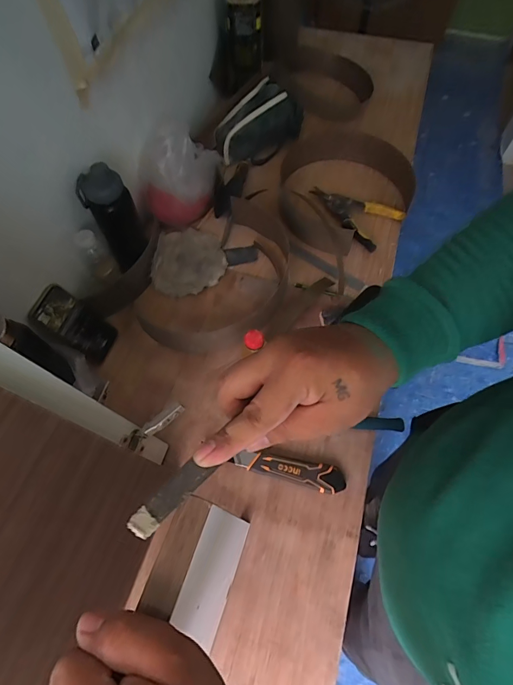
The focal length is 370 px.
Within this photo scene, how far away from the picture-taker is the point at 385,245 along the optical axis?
0.875 m

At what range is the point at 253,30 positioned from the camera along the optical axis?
977mm

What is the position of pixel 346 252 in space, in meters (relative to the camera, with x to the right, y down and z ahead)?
(0.204, -0.204, 0.847)

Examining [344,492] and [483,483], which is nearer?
[483,483]

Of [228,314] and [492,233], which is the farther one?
[228,314]

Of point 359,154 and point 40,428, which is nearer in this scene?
point 40,428

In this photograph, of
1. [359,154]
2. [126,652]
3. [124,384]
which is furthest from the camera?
[359,154]

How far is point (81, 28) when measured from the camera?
1.822 feet

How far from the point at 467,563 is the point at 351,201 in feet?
2.818

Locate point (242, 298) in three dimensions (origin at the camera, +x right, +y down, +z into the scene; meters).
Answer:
(-0.032, -0.097, 0.833)

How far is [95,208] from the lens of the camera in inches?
26.69

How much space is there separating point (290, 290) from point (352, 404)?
594 millimetres

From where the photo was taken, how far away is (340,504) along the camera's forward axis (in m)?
0.631

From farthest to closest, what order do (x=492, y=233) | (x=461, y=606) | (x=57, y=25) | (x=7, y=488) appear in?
(x=57, y=25), (x=7, y=488), (x=492, y=233), (x=461, y=606)

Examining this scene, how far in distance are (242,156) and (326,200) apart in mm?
260

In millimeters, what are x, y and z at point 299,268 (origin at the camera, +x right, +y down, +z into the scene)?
(100, -170, 865)

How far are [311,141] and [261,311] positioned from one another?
586 millimetres

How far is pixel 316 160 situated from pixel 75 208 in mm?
639

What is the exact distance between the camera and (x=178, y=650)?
192mm

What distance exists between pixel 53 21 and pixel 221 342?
21.37 inches

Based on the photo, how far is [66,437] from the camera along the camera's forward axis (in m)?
0.439

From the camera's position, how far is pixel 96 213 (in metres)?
0.690

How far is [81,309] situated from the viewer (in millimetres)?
718
